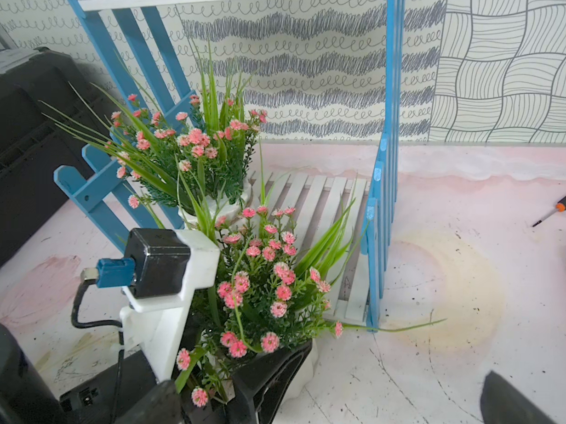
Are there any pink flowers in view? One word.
Yes

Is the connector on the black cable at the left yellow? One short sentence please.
No, the connector on that cable is blue.

ok so pixel x=535, y=279 and pixel x=305, y=89, which one is further away from the camera in this shot
pixel x=305, y=89

Distance from camera to the spot at pixel x=393, y=92: does it exceed 120 mm?
yes

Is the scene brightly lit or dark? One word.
Bright

